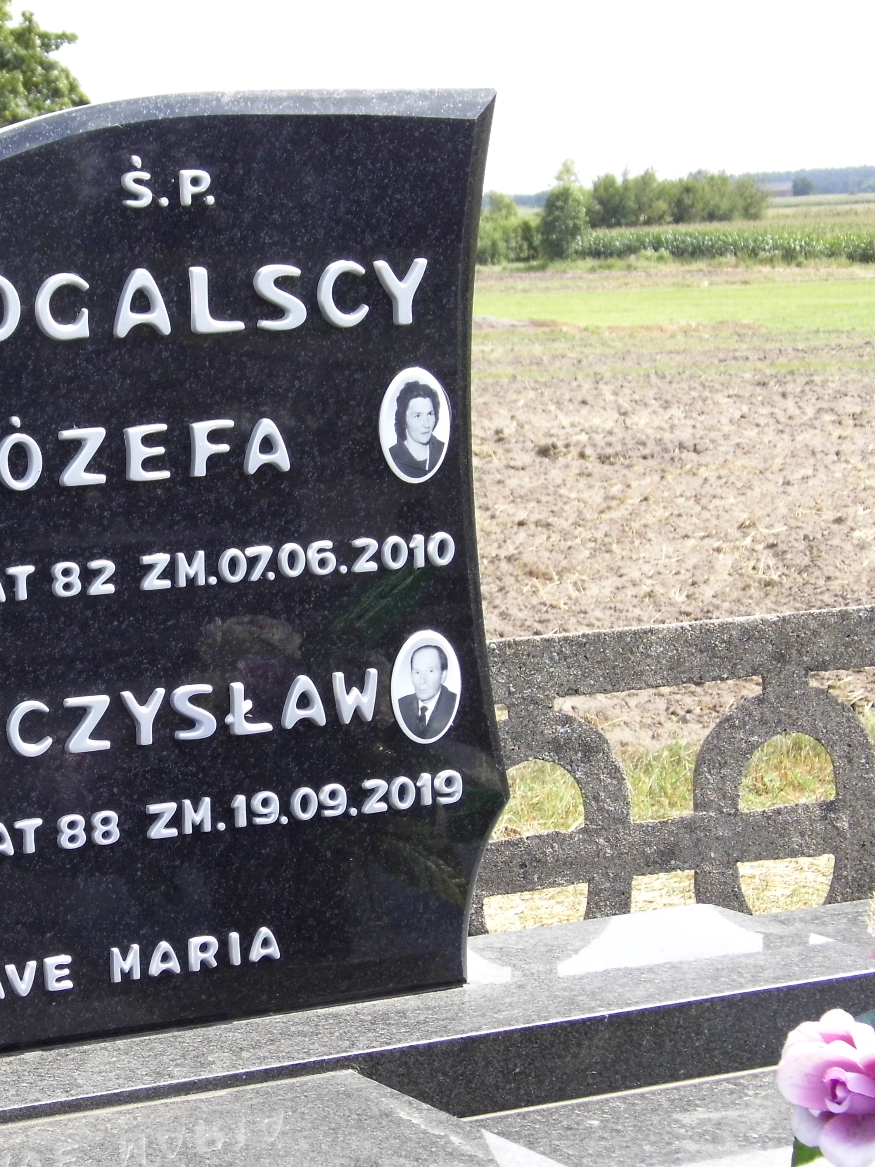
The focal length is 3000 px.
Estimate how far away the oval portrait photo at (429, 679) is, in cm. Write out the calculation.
Opposite edges: (425, 629), (425, 743)
Real span ≈ 10.8 cm
Apparent span = 743 - 629 = 114 px
Depth = focal length * real span / apparent span = 3000 * 10.8 / 114 = 284.2 cm
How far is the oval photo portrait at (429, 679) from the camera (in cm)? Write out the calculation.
Opposite edges: (427, 629), (422, 742)
Real span ≈ 10.7 cm
Apparent span = sqrt((427 - 422)^2 + (742 - 629)^2) = 113 px
Depth = focal length * real span / apparent span = 3000 * 10.7 / 113 = 284.1 cm
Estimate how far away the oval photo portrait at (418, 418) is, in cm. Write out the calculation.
Opposite edges: (413, 367), (413, 483)
Real span ≈ 10.8 cm
Apparent span = 483 - 367 = 116 px
Depth = focal length * real span / apparent span = 3000 * 10.8 / 116 = 279.3 cm
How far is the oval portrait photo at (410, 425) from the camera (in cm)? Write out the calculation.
Opposite edges: (414, 367), (414, 482)
Real span ≈ 10.8 cm
Apparent span = 482 - 367 = 115 px
Depth = focal length * real span / apparent span = 3000 * 10.8 / 115 = 281.7 cm
